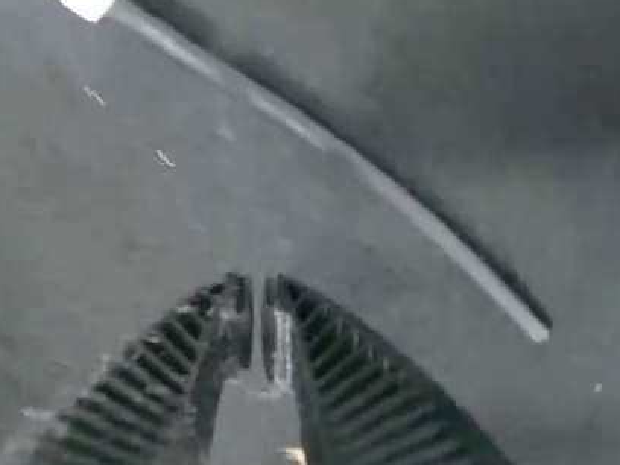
Determine the distance from the spot at (316,178) to the spot at (35,306). Answer in metres.
approx. 0.080 m
closer one? the spot at (70,339) / the spot at (239,99)
the spot at (239,99)
Does the spot at (189,32) appear closer to the camera than the spot at (35,306) in this picture? Reply YES or NO.
YES
Distance, the spot at (5,0) to the spot at (239,99), in metres?
approx. 0.045 m
depth from camera for the spot at (38,26)
Answer in metres.
approx. 0.124 m
How much distance separates the camera from the spot at (5,0), in metres?
approx. 0.121 m
what is distance of the spot at (316,178) to the camera
Answer in metres.
approx. 0.144 m
What's the as-the-crow-flies distance from the spot at (189,32) to the spot at (38,26), in metres?
approx. 0.027 m
